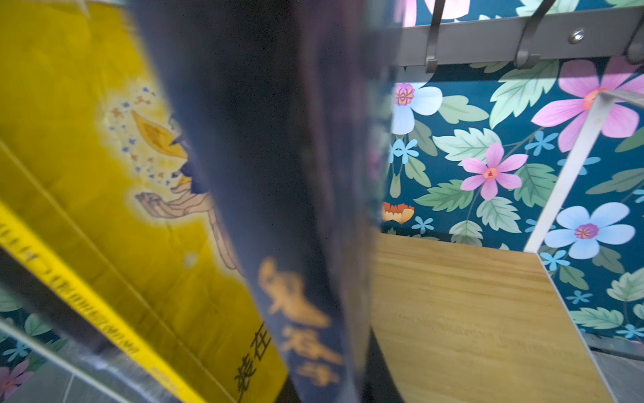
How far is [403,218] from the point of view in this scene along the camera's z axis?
36.9 centimetres

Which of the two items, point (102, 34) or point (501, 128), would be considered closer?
point (102, 34)

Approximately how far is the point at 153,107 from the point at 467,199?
351mm

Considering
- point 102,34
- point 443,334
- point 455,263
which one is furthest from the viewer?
point 455,263

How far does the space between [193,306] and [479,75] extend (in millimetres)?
311

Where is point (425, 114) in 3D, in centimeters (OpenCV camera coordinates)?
(11.1, -9.2, 28.3)

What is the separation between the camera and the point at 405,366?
168mm

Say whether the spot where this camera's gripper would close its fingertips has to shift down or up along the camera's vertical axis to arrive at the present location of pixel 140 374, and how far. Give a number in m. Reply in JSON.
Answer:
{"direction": "down", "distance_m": 0.017}

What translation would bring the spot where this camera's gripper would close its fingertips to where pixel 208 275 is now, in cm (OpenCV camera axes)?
(-5.9, -1.5, 1.1)

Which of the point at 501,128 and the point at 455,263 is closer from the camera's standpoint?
the point at 455,263

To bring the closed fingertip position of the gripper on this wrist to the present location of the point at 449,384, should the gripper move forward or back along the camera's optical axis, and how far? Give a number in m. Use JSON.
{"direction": "forward", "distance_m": 0.064}

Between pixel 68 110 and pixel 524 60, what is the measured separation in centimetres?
28.8

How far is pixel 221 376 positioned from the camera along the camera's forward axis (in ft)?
0.352

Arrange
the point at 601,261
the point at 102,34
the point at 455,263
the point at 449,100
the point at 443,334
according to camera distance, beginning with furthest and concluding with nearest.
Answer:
1. the point at 601,261
2. the point at 449,100
3. the point at 455,263
4. the point at 443,334
5. the point at 102,34

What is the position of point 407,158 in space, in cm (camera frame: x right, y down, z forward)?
(9.9, -4.7, 31.8)

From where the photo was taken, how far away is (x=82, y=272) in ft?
0.230

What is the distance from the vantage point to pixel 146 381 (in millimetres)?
93

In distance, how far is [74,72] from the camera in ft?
0.247

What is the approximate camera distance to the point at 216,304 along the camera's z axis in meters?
0.108

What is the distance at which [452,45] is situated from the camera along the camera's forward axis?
0.208 metres

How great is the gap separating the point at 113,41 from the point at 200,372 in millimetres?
129

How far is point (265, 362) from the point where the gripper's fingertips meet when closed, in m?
0.070

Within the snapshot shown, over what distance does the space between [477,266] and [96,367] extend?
27.6 centimetres

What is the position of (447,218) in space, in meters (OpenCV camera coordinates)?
(0.170, 0.034, 0.348)

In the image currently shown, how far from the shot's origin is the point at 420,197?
343 millimetres

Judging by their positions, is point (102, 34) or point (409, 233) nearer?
point (102, 34)

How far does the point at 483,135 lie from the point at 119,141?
32.7cm
